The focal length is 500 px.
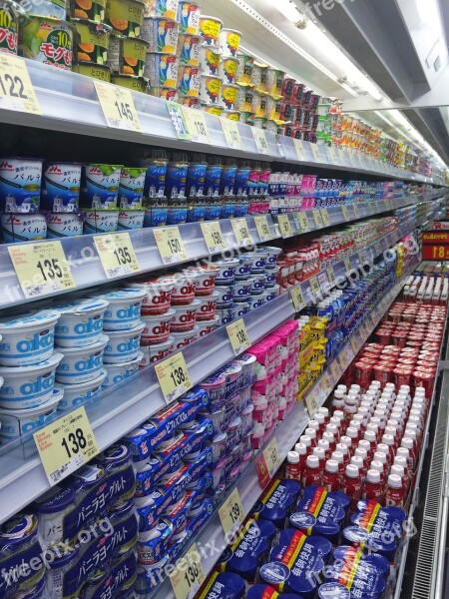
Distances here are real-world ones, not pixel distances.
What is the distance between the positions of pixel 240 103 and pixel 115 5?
62 cm

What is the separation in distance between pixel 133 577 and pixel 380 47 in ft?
8.35

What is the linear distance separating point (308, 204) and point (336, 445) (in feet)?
3.54

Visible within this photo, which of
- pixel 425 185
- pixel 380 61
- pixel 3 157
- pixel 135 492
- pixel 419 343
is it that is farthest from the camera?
pixel 425 185

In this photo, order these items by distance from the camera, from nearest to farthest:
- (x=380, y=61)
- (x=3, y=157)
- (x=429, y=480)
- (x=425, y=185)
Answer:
(x=3, y=157), (x=429, y=480), (x=380, y=61), (x=425, y=185)

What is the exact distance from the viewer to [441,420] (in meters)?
2.29

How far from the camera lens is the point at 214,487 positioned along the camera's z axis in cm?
141

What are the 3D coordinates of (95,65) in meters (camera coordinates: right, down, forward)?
(-0.24, -0.44, 0.94)

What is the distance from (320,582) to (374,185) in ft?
11.1

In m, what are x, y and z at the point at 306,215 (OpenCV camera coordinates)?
(0.37, -0.38, 2.26)

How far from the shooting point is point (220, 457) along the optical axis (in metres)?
1.44

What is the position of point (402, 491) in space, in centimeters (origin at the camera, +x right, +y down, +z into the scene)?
(61, 66, 172)

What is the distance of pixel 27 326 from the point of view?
2.66 ft

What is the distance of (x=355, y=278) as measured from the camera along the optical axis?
3480 mm

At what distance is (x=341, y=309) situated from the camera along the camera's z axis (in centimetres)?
276

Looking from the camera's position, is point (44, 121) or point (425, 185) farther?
point (425, 185)

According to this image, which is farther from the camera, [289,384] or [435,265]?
[435,265]

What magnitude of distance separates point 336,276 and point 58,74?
225 cm

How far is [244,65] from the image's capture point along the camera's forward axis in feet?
5.22

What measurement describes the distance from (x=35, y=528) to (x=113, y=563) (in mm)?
267

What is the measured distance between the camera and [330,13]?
6.31 ft

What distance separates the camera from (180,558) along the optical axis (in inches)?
47.5

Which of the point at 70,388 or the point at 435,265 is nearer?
the point at 70,388
